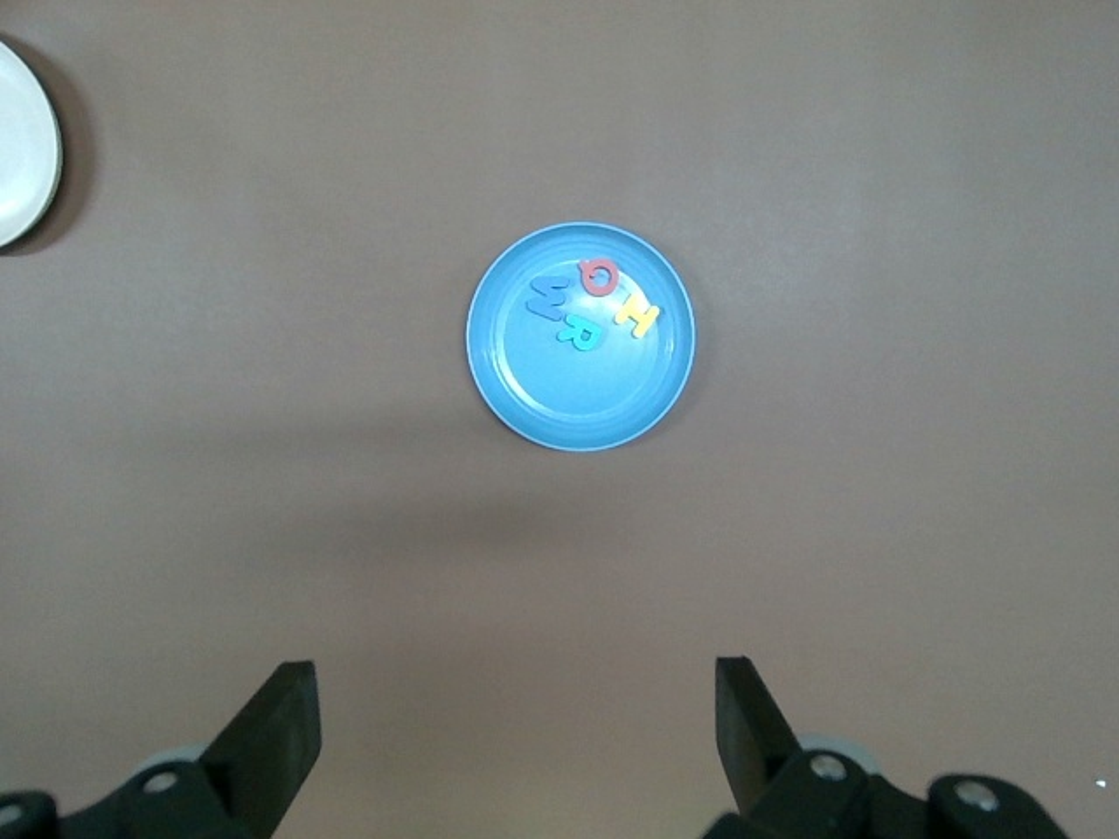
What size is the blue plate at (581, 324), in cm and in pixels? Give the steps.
Physical size: about 19.7 cm
Edge pixels: (581, 222), (581, 450)
Size in the image = 450 - 222 = 228 px
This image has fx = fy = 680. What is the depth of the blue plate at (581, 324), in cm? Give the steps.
Distance = focal length * physical size / size in the image = 680 * 19.7 / 228 = 58.8 cm
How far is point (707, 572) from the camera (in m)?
0.624
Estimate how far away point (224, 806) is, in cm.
10.8
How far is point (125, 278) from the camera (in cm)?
63.0
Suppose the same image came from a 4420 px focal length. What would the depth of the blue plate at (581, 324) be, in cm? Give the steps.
Distance = focal length * physical size / size in the image = 4420 * 19.7 / 228 = 381.9 cm
